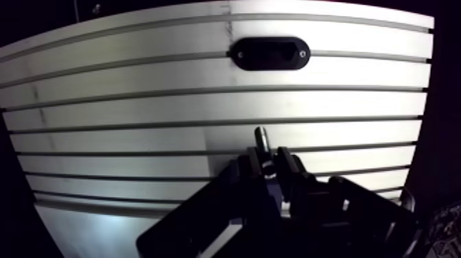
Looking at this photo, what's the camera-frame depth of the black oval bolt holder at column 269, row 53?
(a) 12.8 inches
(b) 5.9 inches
(a) 12.8 inches

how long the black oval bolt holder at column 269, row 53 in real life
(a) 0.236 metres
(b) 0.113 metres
(b) 0.113 metres

